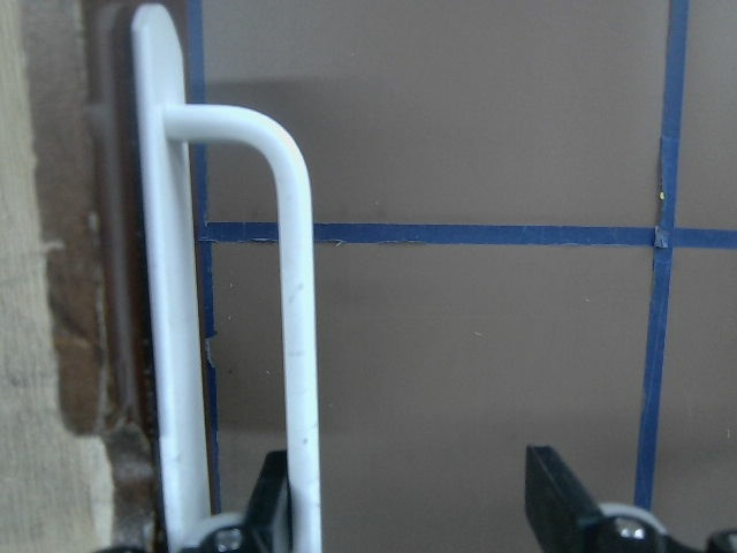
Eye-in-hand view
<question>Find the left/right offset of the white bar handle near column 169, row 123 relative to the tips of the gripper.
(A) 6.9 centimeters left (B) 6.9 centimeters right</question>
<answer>(A) 6.9 centimeters left</answer>
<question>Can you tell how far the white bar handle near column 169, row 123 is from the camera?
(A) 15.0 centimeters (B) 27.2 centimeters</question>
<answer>(A) 15.0 centimeters</answer>
